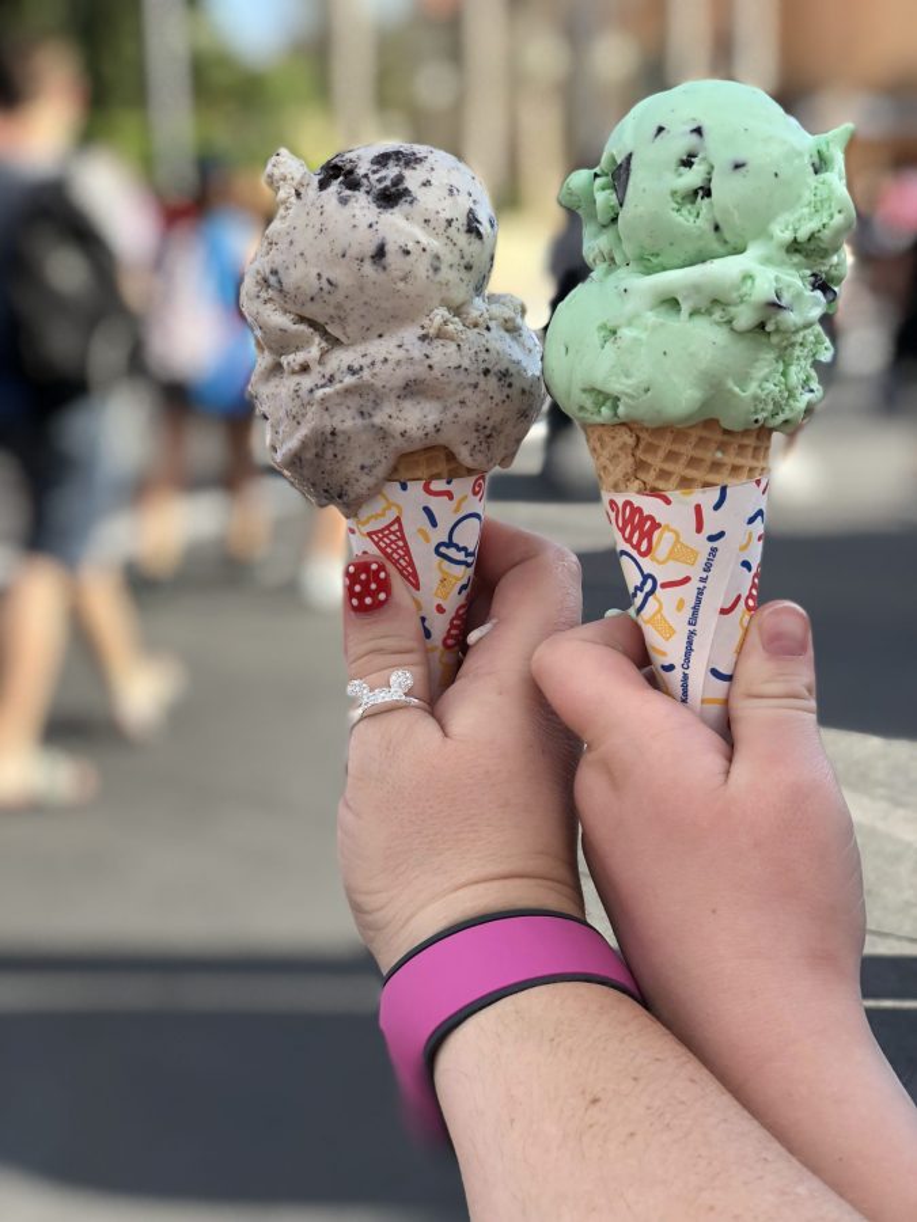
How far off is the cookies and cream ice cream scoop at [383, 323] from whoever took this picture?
67.6 cm.

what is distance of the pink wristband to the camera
60.2 cm.

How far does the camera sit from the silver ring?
65.1 cm.

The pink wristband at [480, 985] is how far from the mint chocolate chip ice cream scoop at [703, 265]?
20.8 cm.

